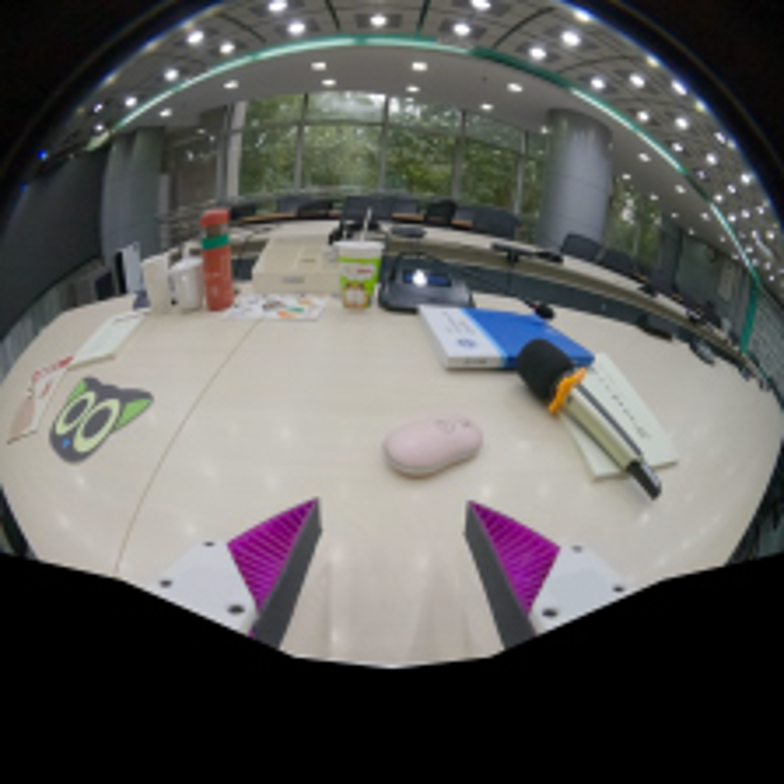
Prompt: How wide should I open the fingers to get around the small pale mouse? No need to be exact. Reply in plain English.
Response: Something like 46 mm.

